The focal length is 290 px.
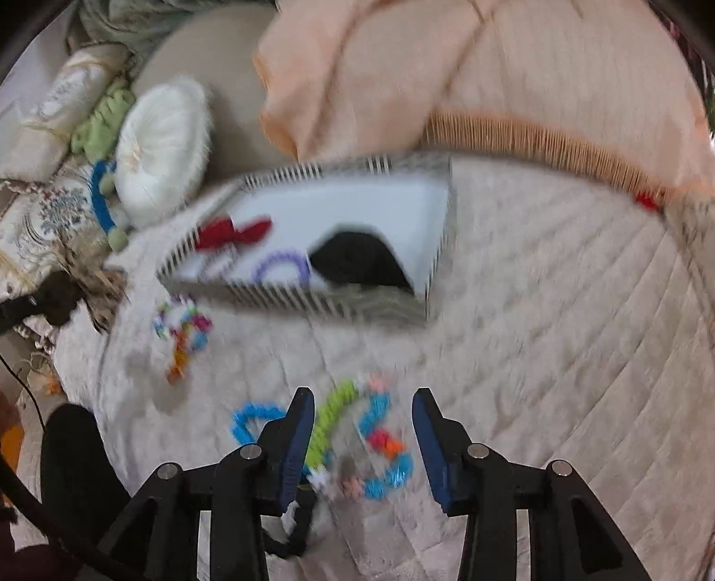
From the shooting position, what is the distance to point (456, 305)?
21.4 cm

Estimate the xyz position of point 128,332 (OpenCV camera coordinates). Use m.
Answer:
(-0.313, 0.047, 0.299)

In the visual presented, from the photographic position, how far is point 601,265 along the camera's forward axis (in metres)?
0.205

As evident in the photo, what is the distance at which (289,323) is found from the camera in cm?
23.9

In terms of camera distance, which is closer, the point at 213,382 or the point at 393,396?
the point at 393,396

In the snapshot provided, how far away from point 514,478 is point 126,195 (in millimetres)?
837

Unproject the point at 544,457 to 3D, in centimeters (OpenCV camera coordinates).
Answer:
(11.1, 9.4, 12.1)

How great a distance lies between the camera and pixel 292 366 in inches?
8.21

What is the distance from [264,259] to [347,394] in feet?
0.631

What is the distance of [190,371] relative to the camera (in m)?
0.225

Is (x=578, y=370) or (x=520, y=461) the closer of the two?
(x=520, y=461)

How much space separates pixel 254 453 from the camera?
68 millimetres

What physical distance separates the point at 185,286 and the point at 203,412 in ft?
0.499

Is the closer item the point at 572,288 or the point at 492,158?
the point at 572,288

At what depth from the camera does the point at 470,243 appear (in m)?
0.257

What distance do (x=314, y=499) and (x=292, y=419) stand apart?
77 mm

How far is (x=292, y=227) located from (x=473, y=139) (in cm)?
28.7

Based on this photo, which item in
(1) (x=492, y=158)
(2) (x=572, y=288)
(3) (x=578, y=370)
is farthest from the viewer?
(1) (x=492, y=158)

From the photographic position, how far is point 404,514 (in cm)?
12.1

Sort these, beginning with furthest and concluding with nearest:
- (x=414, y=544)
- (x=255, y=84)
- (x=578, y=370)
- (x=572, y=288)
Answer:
(x=255, y=84)
(x=572, y=288)
(x=578, y=370)
(x=414, y=544)

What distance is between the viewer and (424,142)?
1.320ft

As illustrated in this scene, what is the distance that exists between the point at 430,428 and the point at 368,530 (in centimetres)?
9.1

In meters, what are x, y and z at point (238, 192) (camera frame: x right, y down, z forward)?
(-0.192, -0.163, 0.422)
